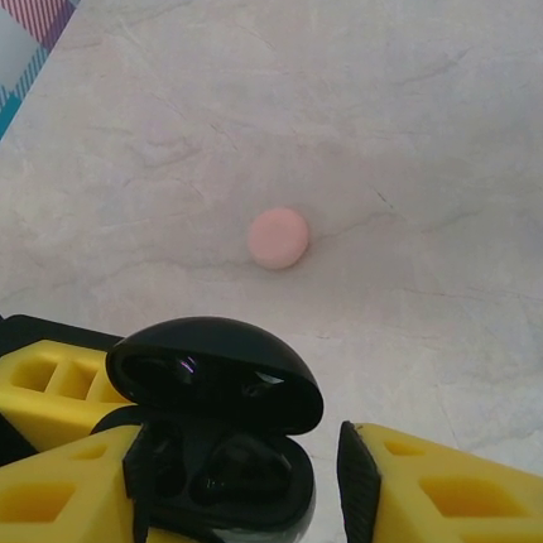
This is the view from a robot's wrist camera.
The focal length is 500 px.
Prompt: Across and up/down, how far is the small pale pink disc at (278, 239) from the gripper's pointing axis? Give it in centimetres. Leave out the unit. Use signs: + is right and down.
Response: +2.9, +7.9

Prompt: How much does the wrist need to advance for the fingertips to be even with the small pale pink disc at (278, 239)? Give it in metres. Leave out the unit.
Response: 0.282

